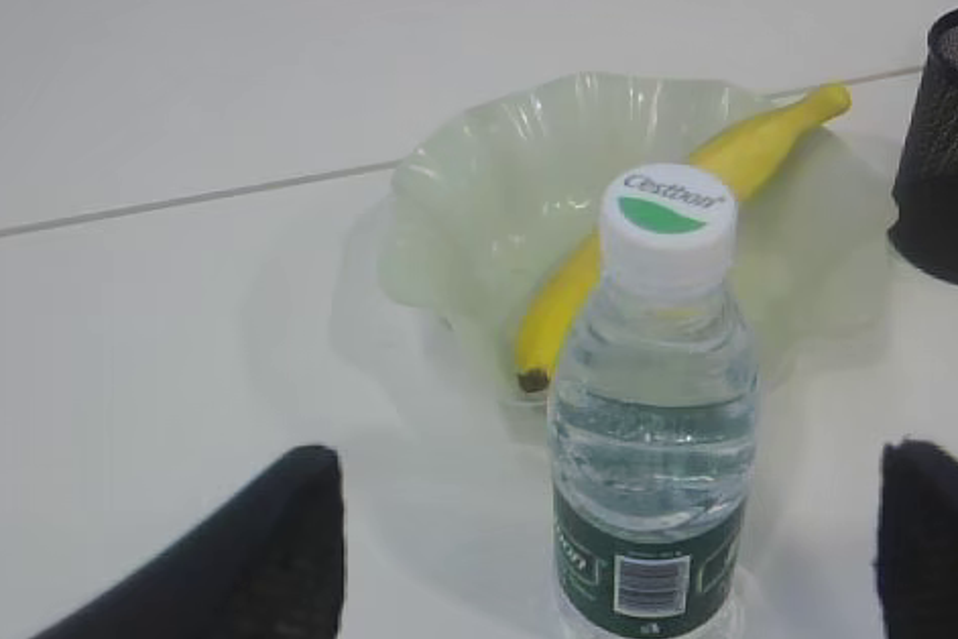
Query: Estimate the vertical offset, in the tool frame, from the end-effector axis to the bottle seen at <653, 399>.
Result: down: 2.1 inches
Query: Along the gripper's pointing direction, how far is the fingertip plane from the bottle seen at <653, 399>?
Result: 4.7 inches
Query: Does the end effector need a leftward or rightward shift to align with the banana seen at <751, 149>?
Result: right
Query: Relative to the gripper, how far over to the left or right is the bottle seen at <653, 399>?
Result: right: 0.5 inches
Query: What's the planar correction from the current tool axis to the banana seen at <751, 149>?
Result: right: 2.6 inches, then down: 1.9 inches
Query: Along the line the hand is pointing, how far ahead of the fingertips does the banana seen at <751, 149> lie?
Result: 13.2 inches
